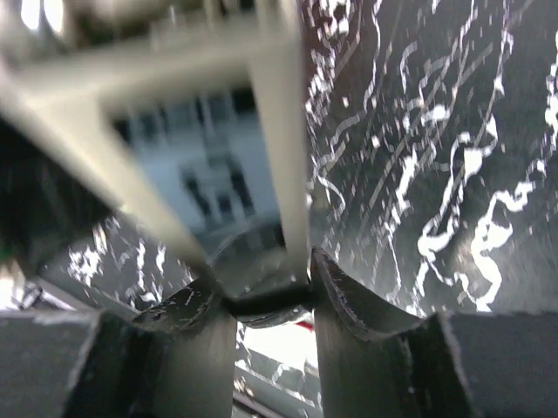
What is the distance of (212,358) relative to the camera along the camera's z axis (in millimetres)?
82

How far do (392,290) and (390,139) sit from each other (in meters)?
0.13

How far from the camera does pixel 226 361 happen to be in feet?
0.34

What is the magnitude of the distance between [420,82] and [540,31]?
0.289 ft

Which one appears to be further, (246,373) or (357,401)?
(246,373)

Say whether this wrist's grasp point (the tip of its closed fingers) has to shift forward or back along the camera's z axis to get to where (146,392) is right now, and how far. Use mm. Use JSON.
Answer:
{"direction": "back", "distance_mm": 98}

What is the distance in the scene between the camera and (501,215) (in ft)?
0.87

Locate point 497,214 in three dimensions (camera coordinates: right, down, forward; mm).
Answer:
(168, 2, 265)

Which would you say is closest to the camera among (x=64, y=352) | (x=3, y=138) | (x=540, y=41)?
(x=64, y=352)

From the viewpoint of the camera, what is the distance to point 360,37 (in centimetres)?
31.5

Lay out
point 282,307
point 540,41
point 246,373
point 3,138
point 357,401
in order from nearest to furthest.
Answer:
point 357,401 < point 3,138 < point 282,307 < point 540,41 < point 246,373

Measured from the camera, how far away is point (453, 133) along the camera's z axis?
280 mm

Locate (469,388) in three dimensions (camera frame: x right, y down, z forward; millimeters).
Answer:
(18, 17, 33)

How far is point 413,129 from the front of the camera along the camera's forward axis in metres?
0.29

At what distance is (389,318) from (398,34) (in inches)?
11.87

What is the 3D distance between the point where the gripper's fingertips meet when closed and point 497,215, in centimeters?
20.7

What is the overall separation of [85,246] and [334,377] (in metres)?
0.49

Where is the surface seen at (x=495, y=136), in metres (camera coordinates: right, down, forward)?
(0.168, -0.060, 0.267)

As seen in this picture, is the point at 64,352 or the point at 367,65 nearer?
the point at 64,352

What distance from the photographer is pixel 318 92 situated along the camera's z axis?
0.33 m

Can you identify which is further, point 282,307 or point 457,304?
point 457,304

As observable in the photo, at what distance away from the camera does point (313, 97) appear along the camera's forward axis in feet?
1.10

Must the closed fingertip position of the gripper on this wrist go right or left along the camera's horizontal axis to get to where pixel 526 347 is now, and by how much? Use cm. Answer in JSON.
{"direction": "right", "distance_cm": 2.5}

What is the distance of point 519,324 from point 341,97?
314 millimetres

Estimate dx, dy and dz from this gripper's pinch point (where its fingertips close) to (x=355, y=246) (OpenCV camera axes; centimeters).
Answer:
(6.9, 1.1, 16.4)

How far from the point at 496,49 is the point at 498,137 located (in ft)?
0.23

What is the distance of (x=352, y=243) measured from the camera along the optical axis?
1.033 feet
